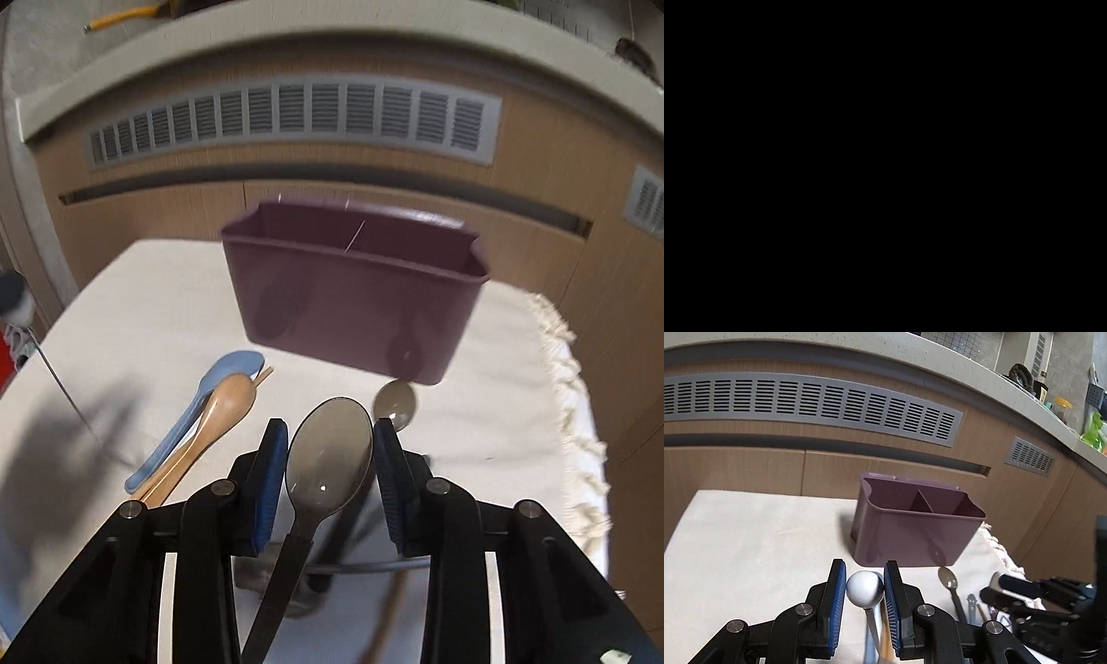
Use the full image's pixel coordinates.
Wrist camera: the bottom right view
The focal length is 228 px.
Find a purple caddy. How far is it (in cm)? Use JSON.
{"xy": [914, 530], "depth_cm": 28.7}
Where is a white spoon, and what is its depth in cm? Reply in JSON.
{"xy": [864, 588], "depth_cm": 11.9}
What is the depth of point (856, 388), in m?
0.334
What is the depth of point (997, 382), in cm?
34.6
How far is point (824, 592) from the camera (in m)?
0.087
